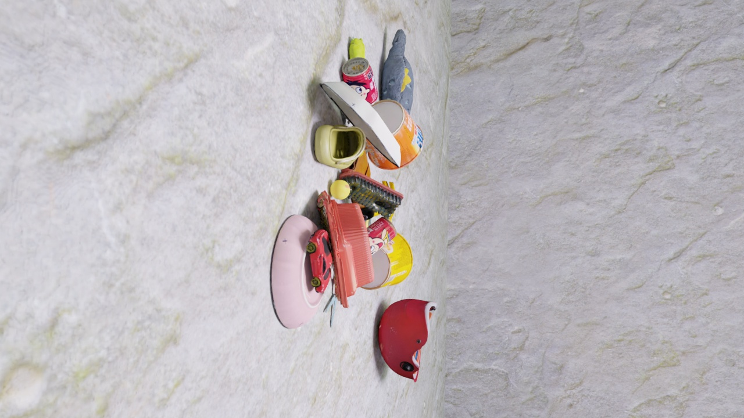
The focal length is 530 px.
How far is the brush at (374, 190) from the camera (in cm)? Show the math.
Opposite edges: (338, 175), (398, 206)
Actual span across the view ~ 14.6 cm
Span in pixels = sqrt((398 - 338)**2 + (206 - 175)**2) = 68 px
Depth = focal length * actual span / span in pixels = 530 * 14.6 / 68 = 113.8 cm
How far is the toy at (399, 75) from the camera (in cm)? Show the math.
Opposite edges: (400, 29), (396, 101)
Actual span across the view ~ 20.5 cm
Span in pixels = sqrt((400 - 396)**2 + (101 - 29)**2) = 72 px
Depth = focal length * actual span / span in pixels = 530 * 20.5 / 72 = 150.9 cm
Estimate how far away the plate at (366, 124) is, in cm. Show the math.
Opposite edges: (322, 82), (400, 166)
Actual span across the view ~ 22.7 cm
Span in pixels = sqrt((400 - 322)**2 + (166 - 82)**2) = 115 px
Depth = focal length * actual span / span in pixels = 530 * 22.7 / 115 = 104.6 cm
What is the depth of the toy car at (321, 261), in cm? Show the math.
Opposite edges: (316, 231), (324, 292)
Actual span across the view ~ 10.1 cm
Span in pixels = sqrt((324 - 316)**2 + (292 - 231)**2) = 62 px
Depth = focal length * actual span / span in pixels = 530 * 10.1 / 62 = 86.3 cm
